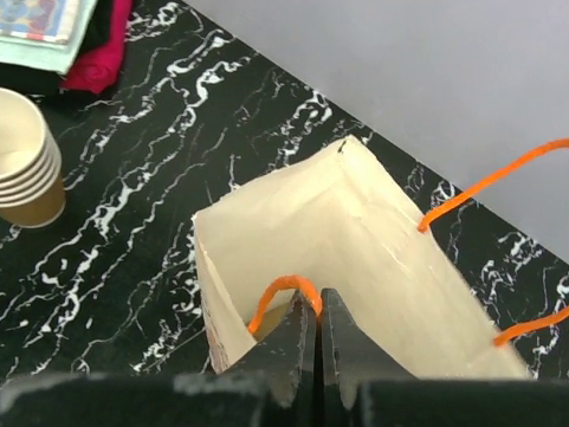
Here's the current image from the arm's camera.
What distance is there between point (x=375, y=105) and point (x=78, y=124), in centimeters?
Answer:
About 36.8 cm.
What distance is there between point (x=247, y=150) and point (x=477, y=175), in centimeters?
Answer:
About 30.7 cm.
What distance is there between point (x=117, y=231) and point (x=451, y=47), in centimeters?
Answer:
About 41.4 cm.
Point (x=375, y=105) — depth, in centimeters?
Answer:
About 61.7 cm.
